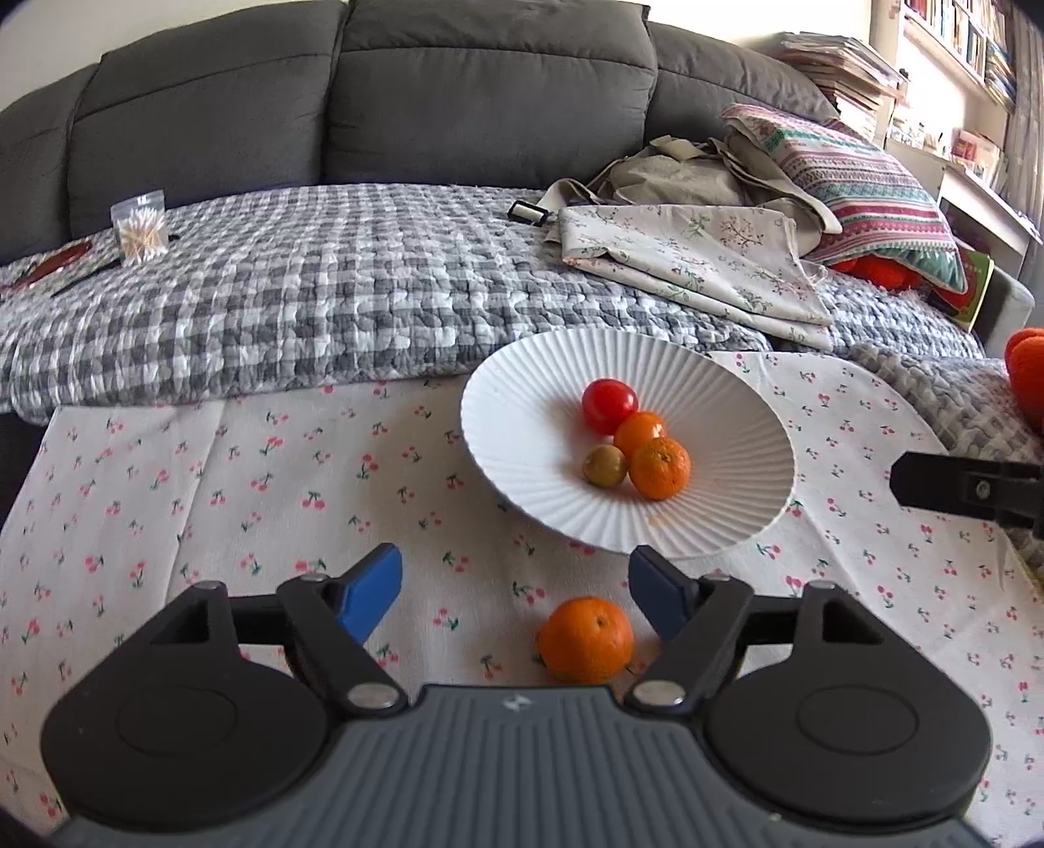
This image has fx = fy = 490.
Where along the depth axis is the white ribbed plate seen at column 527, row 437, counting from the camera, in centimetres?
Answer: ~31.0 cm
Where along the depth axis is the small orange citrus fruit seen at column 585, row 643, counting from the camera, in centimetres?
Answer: ~19.2 cm
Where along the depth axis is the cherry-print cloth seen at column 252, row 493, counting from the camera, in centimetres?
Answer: ~27.7 cm
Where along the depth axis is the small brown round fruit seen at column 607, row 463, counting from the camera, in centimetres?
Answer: ~28.7 cm
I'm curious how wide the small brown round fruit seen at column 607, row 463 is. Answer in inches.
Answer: ~1.0 in
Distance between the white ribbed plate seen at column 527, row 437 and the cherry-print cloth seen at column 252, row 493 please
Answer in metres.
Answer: ~0.182 m
